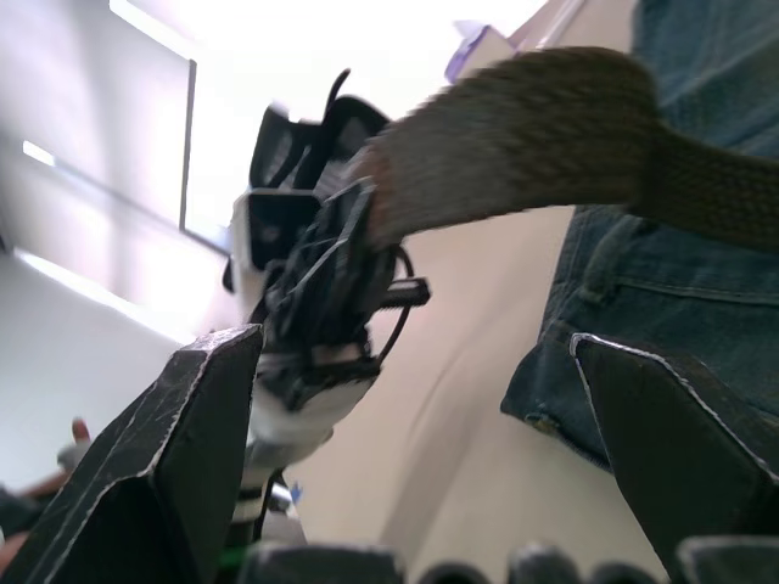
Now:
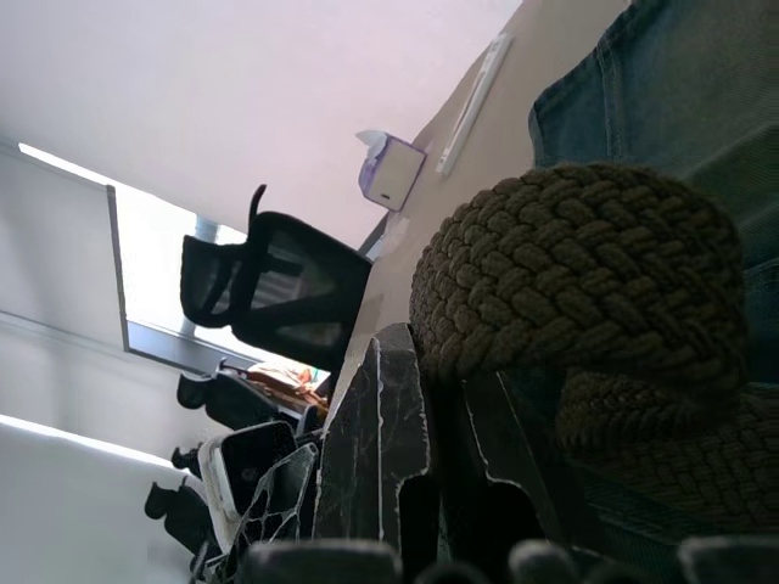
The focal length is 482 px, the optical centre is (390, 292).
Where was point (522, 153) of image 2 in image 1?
[620, 44]
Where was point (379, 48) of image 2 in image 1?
out of view
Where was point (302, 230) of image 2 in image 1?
[375, 124]
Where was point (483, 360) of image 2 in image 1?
on the gripper
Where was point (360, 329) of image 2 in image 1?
hidden
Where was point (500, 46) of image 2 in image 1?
out of view
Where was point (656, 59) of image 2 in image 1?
out of view
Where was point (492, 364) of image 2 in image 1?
on the gripper
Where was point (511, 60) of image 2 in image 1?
out of view
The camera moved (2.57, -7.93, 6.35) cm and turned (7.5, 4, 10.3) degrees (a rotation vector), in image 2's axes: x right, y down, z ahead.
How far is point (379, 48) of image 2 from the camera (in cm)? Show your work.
Same point in image 1: out of view, so can't triangulate
Estimated depth: about 84.4 cm
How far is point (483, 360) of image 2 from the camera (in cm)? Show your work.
Same point in image 1: it moves with the camera, so can't triangulate
Estimated depth: about 6.4 cm
